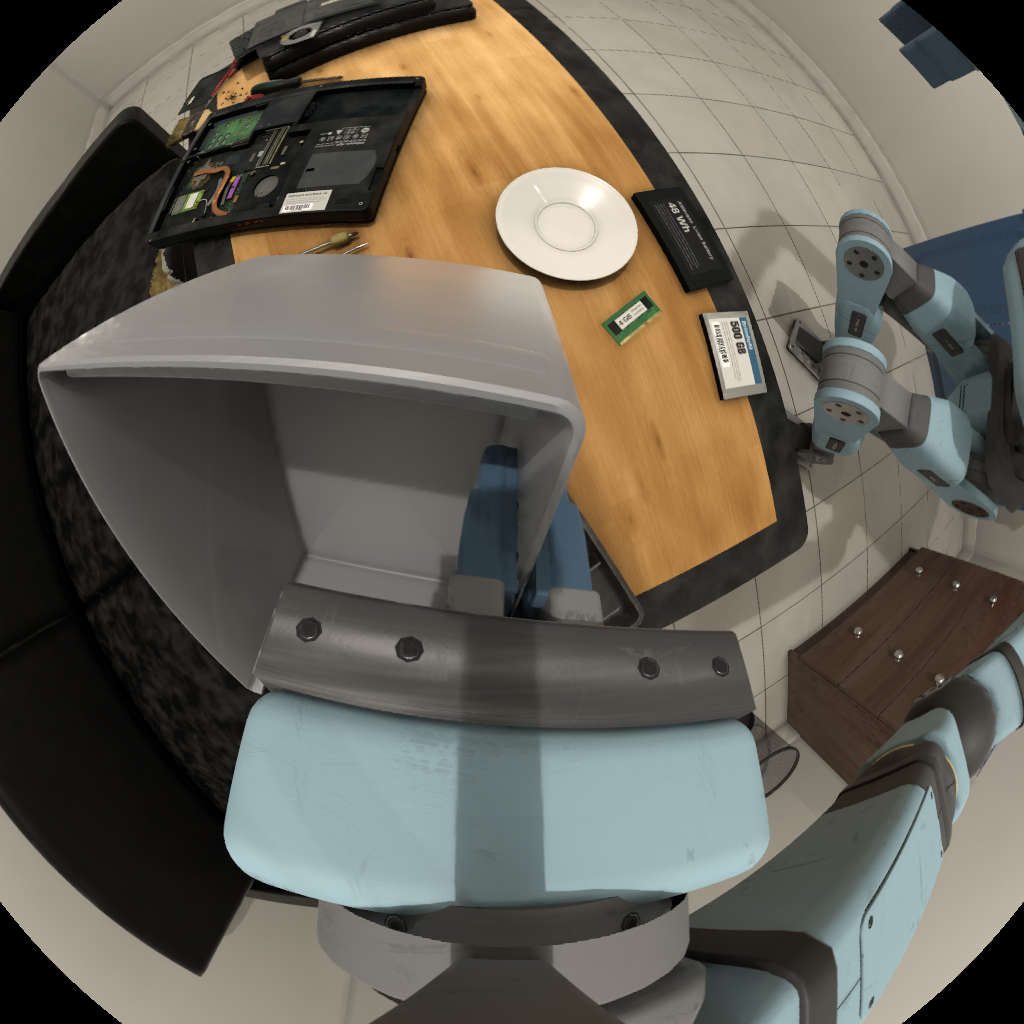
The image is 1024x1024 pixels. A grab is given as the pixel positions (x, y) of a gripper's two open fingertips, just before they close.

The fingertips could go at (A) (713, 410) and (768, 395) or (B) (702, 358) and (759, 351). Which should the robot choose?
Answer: B

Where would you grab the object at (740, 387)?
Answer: [[703, 359], [760, 354]]

